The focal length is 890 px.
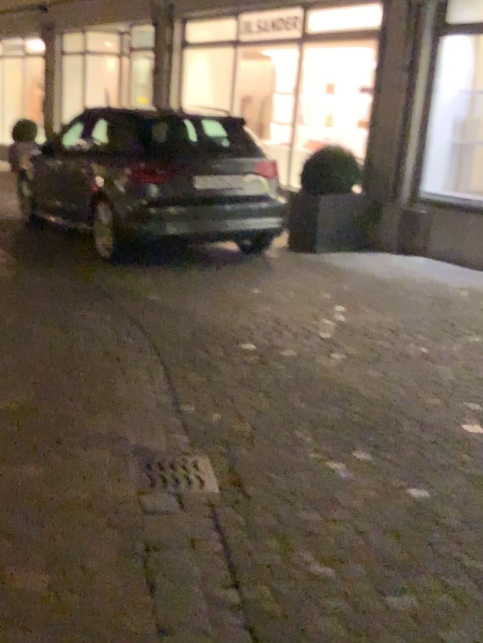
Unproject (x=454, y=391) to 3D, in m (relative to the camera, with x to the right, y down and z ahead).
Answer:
(1.11, 0.37, 4.73)

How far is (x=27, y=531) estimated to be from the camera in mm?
2876

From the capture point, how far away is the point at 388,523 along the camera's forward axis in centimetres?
316

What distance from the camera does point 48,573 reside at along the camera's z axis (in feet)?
8.59

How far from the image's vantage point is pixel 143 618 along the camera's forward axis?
2433 millimetres

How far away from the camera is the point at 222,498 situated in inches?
131

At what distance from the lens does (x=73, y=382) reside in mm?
4521

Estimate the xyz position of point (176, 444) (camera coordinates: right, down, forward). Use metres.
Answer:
(-0.28, 0.54, 3.84)

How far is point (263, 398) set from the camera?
4505mm

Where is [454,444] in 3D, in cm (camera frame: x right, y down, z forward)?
(94, 55, 398)

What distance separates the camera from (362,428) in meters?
4.14

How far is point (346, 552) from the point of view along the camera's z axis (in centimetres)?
292
